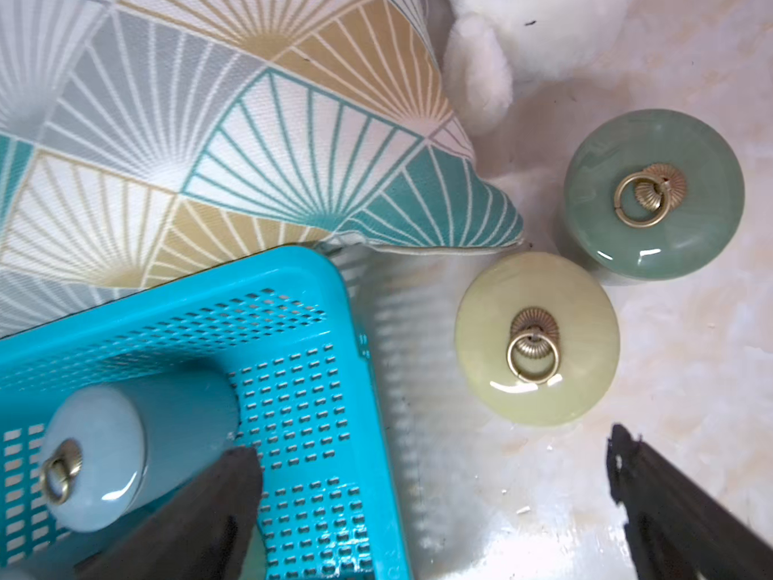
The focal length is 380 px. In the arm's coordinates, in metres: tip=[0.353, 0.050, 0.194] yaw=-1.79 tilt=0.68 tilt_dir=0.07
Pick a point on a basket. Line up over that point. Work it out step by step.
Basket: pixel (256, 317)
Going straight down, the gripper lands at: (476, 406)
Offset right in the image ≈ -0.149 m
Offset up in the image ≈ 0.044 m
Image right, in the arm's axes = (cos(yaw), sin(yaw)) = (cos(-1.79), sin(-1.79)) = (-0.217, -0.976)
Image up, in the arm's axes = (-sin(yaw), cos(yaw)) = (0.976, -0.217)
Move = offset right × image right + offset up × image up = -0.149 × (-0.217, -0.976) + 0.044 × (0.976, -0.217) = (0.075, 0.136) m
Goal = tip + move = (0.353, 0.050) + (0.075, 0.136) = (0.428, 0.186) m
Length of the move = √(0.075² + 0.136²) = 0.155 m
Lined up before the move (within 0.02 m)? 0.155 ≥ 0.02, so no
